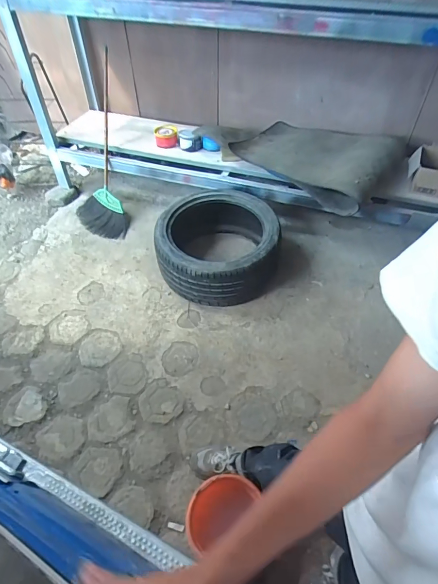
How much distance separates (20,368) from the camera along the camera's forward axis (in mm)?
1588

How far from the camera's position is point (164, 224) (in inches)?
69.44

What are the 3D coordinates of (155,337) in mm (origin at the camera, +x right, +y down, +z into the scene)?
(-294, 211, 1684)

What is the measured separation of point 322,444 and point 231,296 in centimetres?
135.3

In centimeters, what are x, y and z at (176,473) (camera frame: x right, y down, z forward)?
(-15.5, 65.4, 132.1)

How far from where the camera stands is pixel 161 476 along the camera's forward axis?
4.304 feet

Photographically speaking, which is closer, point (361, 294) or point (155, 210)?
point (361, 294)

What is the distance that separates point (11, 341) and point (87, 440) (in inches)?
24.41

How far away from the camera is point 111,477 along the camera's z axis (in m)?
1.296

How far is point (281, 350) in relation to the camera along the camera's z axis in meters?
1.644

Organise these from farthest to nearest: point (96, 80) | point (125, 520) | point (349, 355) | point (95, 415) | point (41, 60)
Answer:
point (96, 80) → point (41, 60) → point (349, 355) → point (95, 415) → point (125, 520)

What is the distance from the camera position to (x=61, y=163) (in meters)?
2.283

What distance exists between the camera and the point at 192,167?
204.4 cm

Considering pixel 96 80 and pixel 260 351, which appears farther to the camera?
pixel 96 80

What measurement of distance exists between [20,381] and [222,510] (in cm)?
100.8

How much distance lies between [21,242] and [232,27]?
160.2cm

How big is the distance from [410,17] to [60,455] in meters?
1.834

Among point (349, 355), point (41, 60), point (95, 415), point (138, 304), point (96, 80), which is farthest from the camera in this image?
point (96, 80)

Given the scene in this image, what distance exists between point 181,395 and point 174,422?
114 millimetres

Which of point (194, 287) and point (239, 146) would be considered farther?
point (239, 146)

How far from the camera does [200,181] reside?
6.694 feet

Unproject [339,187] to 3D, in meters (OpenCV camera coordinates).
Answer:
(0.524, -0.456, 1.595)

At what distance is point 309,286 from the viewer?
1.827 metres
